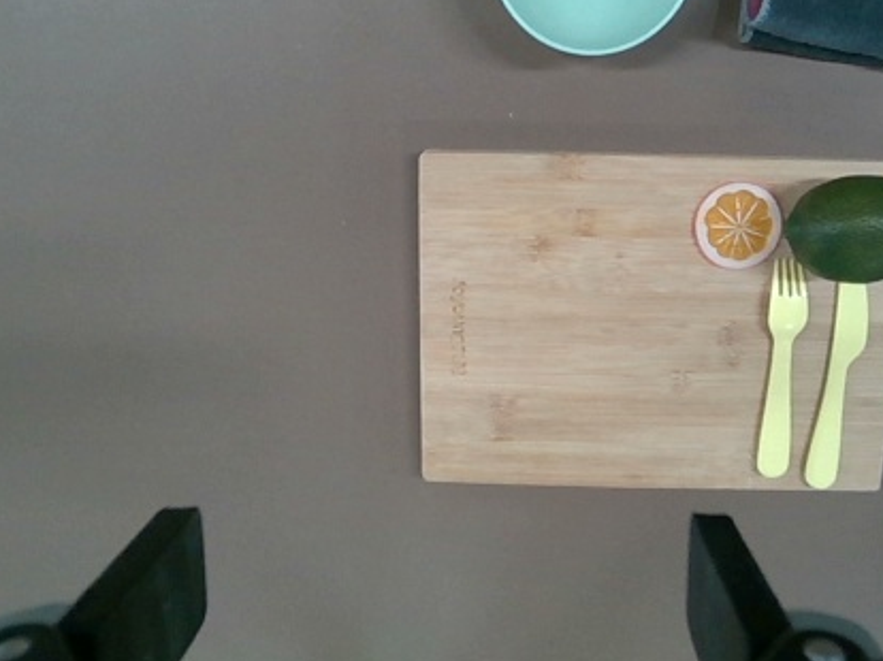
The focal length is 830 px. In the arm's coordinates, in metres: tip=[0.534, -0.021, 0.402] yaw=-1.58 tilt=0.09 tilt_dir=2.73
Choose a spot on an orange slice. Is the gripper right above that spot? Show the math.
Orange slice: at (739, 224)
Going straight down, the gripper lands at: (506, 207)
Gap right in the image ~ 0.152 m
Gap up in the image ~ -0.013 m
Image right, in the arm's axes = (cos(yaw), sin(yaw)) = (cos(-1.58), sin(-1.58)) = (-0.009, -1.000)
Image up, in the arm's axes = (-sin(yaw), cos(yaw)) = (1.000, -0.009)
Move = gap right * image right + gap up * image up = 0.152 * (-0.009, -1.000) + (-0.013) * (1.000, -0.009) = (-0.014, -0.152) m
Target = tip + move = (0.534, -0.021) + (-0.014, -0.152) = (0.520, -0.173) m
Length of the move = sqrt((-0.014)**2 + (-0.152)**2) = 0.153 m
Lined up (within 0.02 m)? 0.153 >= 0.02, so no
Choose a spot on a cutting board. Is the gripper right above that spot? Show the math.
Cutting board: at (596, 357)
Going straight down, the gripper lands at: (506, 207)
Gap right in the image ~ 0.060 m
Gap up in the image ~ -0.105 m
Image right, in the arm's axes = (cos(yaw), sin(yaw)) = (cos(-1.58), sin(-1.58)) = (-0.009, -1.000)
Image up, in the arm's axes = (-sin(yaw), cos(yaw)) = (1.000, -0.009)
Move = gap right * image right + gap up * image up = 0.060 * (-0.009, -1.000) + (-0.105) * (1.000, -0.009) = (-0.106, -0.059) m
Target = tip + move = (0.534, -0.021) + (-0.106, -0.059) = (0.428, -0.080) m
Length of the move = sqrt((-0.106)**2 + (-0.059)**2) = 0.121 m
Lined up (within 0.02 m)? 0.121 >= 0.02, so no
